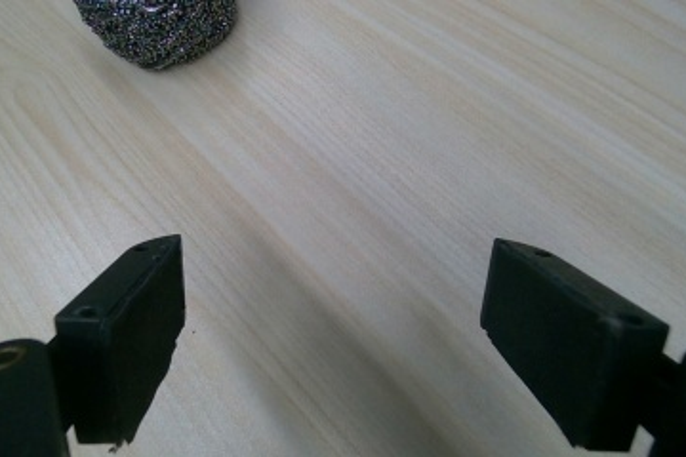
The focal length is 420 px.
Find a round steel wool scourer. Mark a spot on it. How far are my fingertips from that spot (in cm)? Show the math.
Where the fingertips would meet: at (325, 252), depth ≈ 11.2 cm
Round steel wool scourer: at (157, 33), depth ≈ 14.4 cm
Ahead = object depth - fingertip depth = 14.4 - 11.2 = 3.2 cm
Right of the fingertips ≈ -5.6 cm
Down from the fingertips ≈ -7.5 cm
Distance = √(ahead² + right² + down²) = √(3.2² + (-5.6)² + (-7.5)²) = 9.9 cm
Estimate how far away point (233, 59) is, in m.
0.163
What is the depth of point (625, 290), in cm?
12.0
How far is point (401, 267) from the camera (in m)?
0.131
